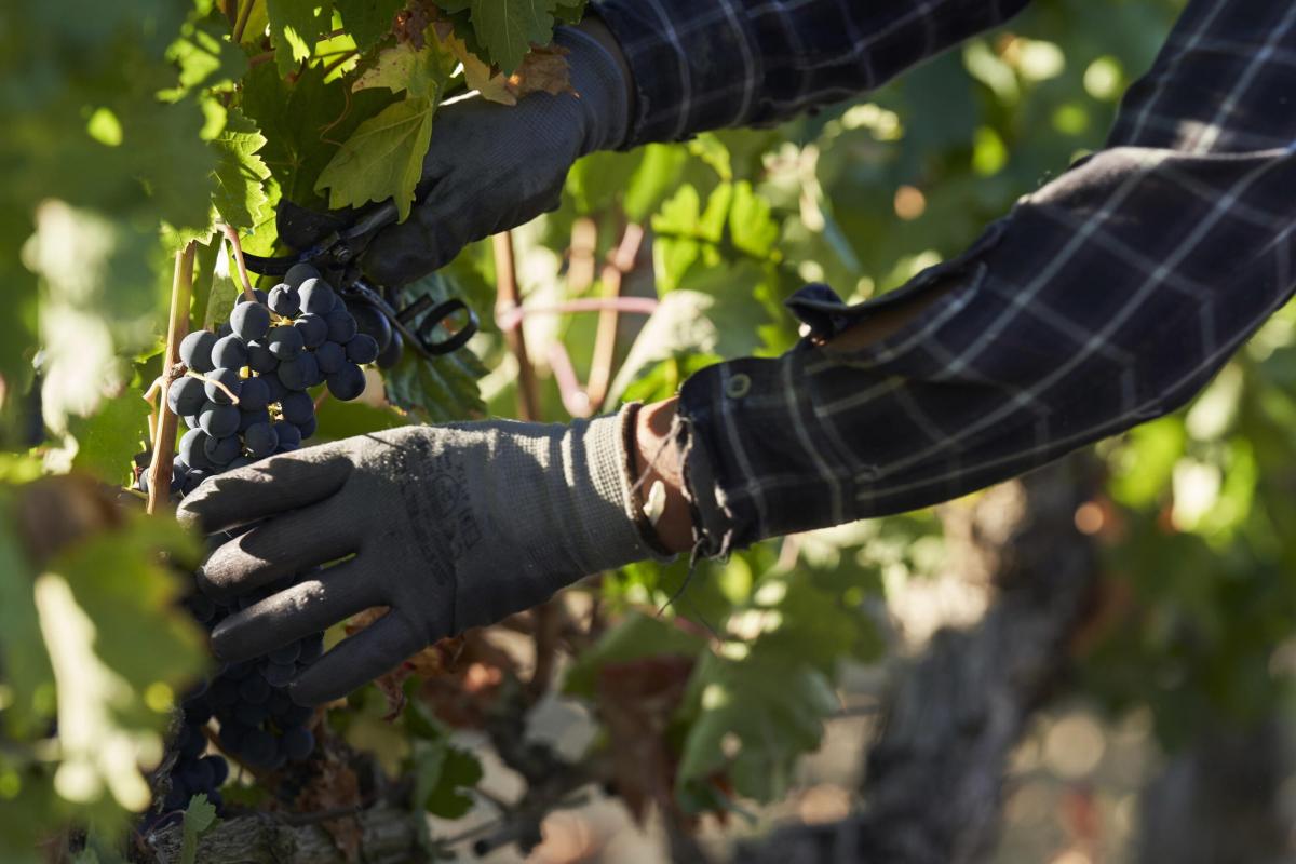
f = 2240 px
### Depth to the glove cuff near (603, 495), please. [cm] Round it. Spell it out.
One hundred seven centimetres.

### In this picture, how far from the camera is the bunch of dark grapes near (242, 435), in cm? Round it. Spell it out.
Ninety-seven centimetres.

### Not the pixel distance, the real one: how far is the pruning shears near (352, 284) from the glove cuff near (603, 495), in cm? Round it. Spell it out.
Sixteen centimetres.

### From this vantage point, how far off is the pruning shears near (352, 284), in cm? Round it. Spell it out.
One hundred three centimetres.

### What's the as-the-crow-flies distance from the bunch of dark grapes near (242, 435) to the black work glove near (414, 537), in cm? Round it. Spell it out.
Ten centimetres.

